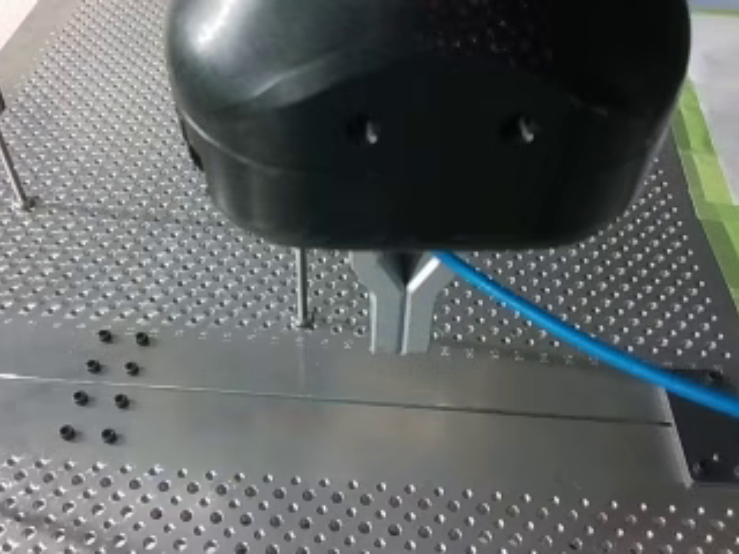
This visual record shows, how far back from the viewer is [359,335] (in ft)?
1.910

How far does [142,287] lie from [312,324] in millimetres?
155

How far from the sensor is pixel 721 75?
0.909m

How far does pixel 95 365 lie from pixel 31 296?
0.103 meters

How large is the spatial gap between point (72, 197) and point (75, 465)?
29.8 cm

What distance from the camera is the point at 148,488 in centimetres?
47.8

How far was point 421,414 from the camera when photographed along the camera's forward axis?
0.532 meters

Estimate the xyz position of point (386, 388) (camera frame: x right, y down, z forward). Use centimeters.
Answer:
(1.4, 8.8, 54.7)

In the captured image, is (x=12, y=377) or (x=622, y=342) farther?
(x=622, y=342)

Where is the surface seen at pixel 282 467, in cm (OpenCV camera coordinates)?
(-6.2, 13.6, 49.5)

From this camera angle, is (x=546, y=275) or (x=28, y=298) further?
(x=546, y=275)

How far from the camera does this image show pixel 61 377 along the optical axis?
0.537 metres

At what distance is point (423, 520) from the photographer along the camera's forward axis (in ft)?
1.552

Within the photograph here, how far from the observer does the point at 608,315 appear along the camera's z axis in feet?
2.010

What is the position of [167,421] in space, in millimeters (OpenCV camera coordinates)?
(-150, 107, 515)

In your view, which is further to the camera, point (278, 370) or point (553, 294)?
point (553, 294)

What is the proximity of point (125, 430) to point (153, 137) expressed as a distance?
0.364 meters

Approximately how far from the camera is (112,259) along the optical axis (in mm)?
627

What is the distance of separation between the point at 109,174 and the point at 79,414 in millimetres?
288

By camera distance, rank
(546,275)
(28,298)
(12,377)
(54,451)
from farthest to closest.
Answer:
1. (546,275)
2. (28,298)
3. (12,377)
4. (54,451)

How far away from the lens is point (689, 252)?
2.206ft

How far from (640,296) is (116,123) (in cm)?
56.7

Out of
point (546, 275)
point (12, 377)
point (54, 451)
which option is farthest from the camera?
point (546, 275)
